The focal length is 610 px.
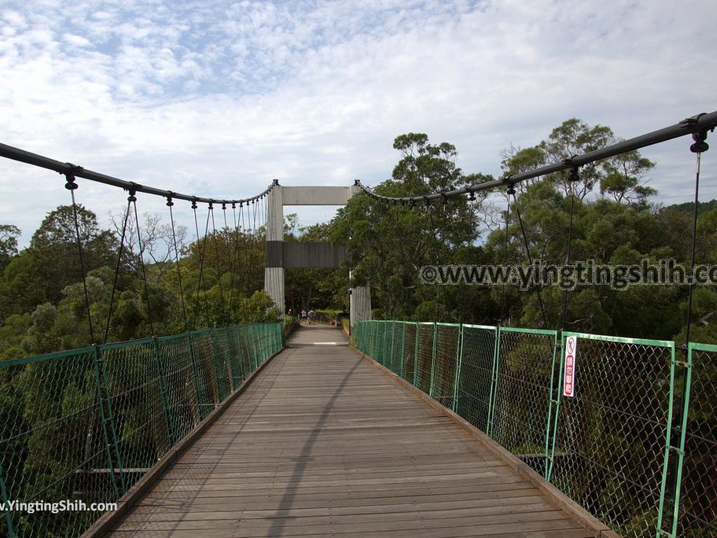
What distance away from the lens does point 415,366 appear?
817cm

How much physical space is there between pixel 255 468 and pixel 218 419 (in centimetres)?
202

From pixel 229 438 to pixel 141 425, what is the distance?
3.84ft

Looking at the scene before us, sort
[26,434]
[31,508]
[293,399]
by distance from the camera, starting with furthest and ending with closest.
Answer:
[293,399], [31,508], [26,434]

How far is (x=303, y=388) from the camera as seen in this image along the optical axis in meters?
8.66

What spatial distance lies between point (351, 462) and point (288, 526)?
130 centimetres

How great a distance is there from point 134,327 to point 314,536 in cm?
1367

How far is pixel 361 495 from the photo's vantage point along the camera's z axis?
360cm

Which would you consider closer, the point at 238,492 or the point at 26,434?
the point at 26,434

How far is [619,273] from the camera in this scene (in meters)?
13.8

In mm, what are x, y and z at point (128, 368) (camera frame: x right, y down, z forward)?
(-1584, 685, 4181)

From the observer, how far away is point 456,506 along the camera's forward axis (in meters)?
3.38

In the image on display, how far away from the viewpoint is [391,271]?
2131cm

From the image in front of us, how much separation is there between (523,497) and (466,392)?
2.47 metres

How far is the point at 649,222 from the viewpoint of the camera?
15925 millimetres

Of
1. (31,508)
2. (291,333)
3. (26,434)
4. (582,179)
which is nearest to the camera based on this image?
(26,434)

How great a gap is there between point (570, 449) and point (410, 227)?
54.5ft

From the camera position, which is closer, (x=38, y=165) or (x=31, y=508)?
(x=31, y=508)

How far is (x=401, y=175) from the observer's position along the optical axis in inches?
973

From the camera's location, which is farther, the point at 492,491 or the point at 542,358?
the point at 542,358

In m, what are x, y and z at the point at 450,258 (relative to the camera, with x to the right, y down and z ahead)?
(2.96, -0.34, 19.55)

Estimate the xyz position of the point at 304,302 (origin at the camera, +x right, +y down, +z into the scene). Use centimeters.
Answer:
(-495, 307, 5598)

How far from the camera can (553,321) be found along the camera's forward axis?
12665 mm
